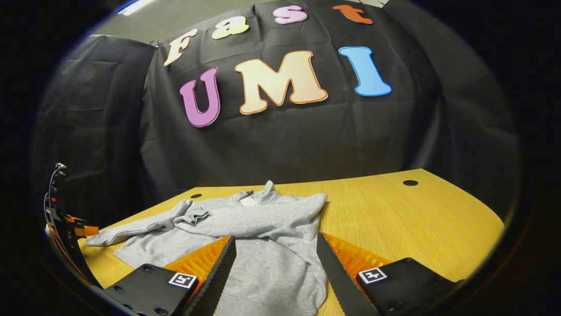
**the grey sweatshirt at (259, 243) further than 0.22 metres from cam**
yes

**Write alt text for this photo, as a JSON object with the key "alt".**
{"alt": "Fisheye view of a gripper over a grey garment on a wooden table, with colourful letters on a black backdrop."}

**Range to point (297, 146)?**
0.657 metres

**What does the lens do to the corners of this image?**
The corners are dark, with the scene shown inside a rounded, fisheye-like view.

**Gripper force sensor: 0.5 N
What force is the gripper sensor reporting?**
0.5 N

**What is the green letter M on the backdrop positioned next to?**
The M is not green; it's cream or peach, and it sits between the U and the I.

